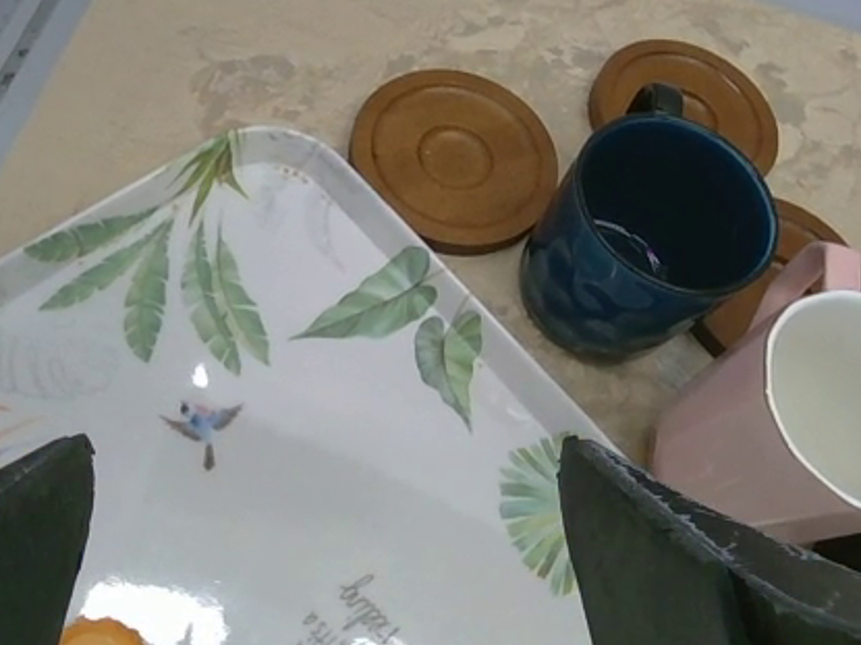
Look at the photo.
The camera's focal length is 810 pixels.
**Would it be wrong to say the pinkish-white cup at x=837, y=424 is in the right half of the picture?
a. yes
b. no**
b

**Looking at this photo's reflection in a mirror, which side of the picture is the pinkish-white cup on, right or left?
a. right
b. left**
b

